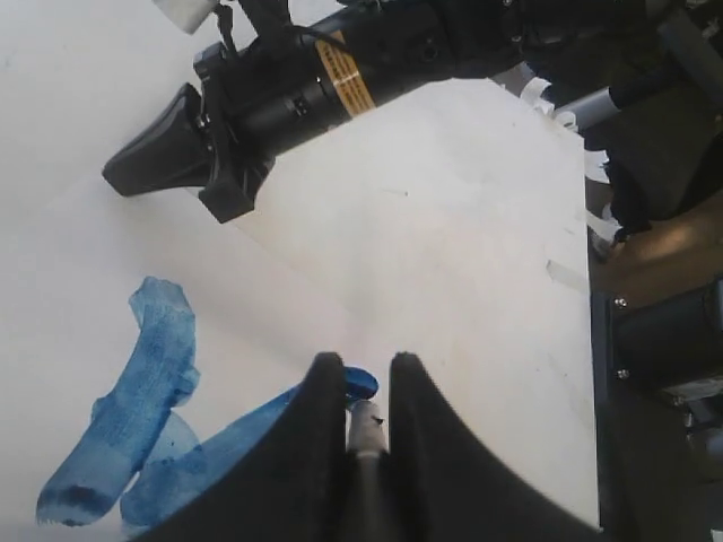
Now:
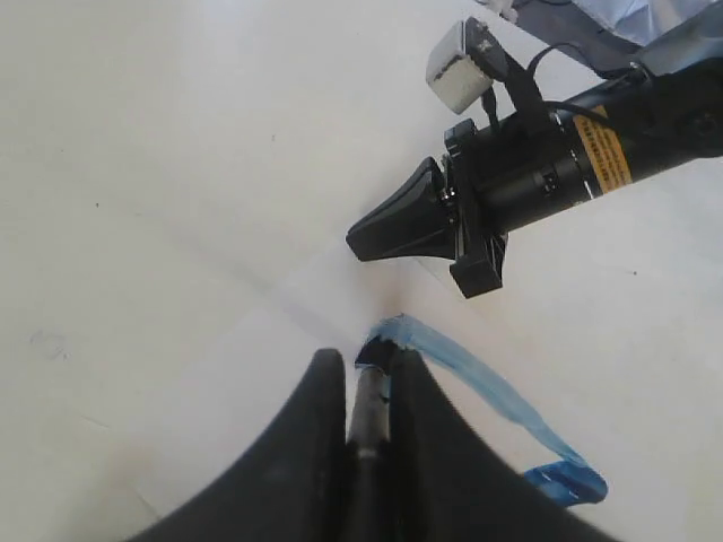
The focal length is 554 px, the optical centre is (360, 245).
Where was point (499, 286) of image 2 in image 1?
[252, 209]
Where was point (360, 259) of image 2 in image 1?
[123, 194]
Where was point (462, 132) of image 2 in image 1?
[210, 56]
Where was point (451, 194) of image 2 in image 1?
[207, 121]
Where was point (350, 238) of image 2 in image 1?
[108, 173]
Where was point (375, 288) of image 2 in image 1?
[143, 225]
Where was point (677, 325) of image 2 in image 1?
[437, 237]
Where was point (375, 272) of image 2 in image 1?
[144, 207]
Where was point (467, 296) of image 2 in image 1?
[221, 221]
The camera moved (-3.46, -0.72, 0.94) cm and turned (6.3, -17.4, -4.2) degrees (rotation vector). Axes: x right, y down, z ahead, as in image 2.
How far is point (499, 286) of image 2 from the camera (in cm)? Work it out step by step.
Match in image 1: (252, 209)
Lens distortion: small
Without the rotation = (252, 209) rotated by (-6.3, 17.4, 4.2) degrees = (423, 269)
Disparity in x = 423 - 499 = -76 px
Pixels from centre = 423 - 360 = 63 px
Depth = (focal length * move right - pixels from centre * move ahead) / disparity = (554 * (-3.46) - 63 * 0.94) / (-76) = (-1916.84 - 59.22) / (-76) = -1976.06 / (-76) = 26.0 cm
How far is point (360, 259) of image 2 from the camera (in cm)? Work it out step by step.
Match in image 1: (123, 194)
Lens distortion: small
Without the rotation = (123, 194) rotated by (-6.3, 17.4, 4.2) degrees = (307, 247)
Disparity in x = 307 - 360 = -53 px
Pixels from centre = 307 - 360 = -53 px
Depth = (focal length * move right - pixels from centre * move ahead) / disparity = (554 * (-3.46) - (-53) * 0.94) / (-53) = (-1916.84 - (-49.82)) / (-53) = -1867.02 / (-53) = 35.2 cm
